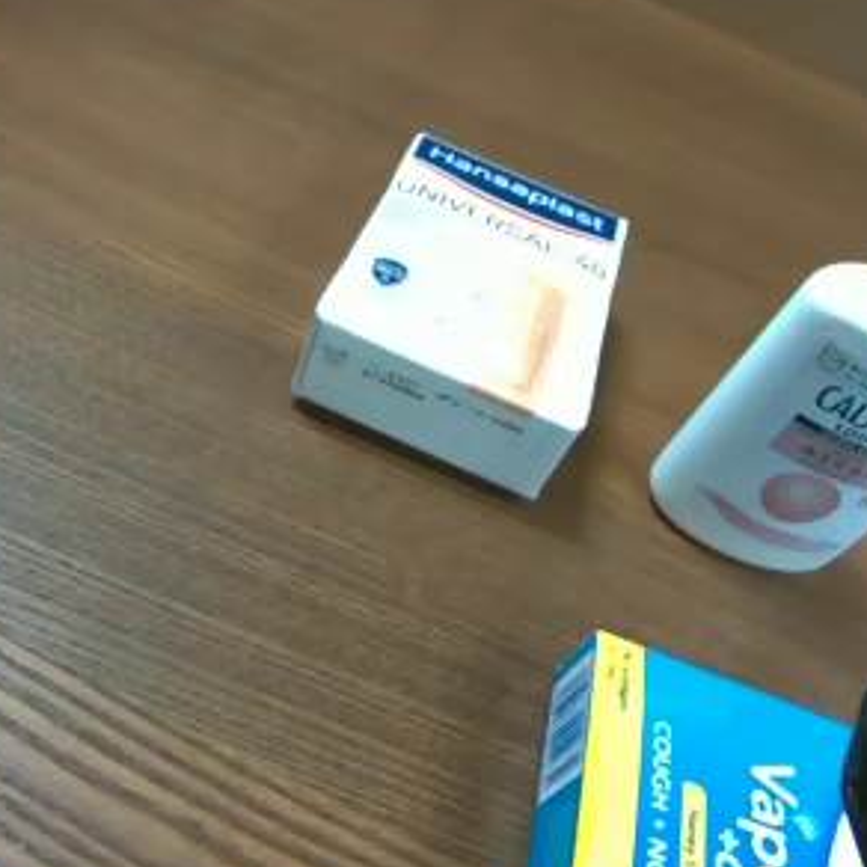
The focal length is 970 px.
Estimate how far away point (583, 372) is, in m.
0.27
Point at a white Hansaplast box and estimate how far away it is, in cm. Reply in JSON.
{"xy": [470, 310], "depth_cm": 27.8}
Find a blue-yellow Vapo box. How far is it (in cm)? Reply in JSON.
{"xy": [699, 809], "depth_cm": 20.7}
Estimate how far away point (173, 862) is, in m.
0.20
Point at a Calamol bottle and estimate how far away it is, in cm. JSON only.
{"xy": [856, 387], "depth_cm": 23.9}
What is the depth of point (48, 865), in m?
0.19
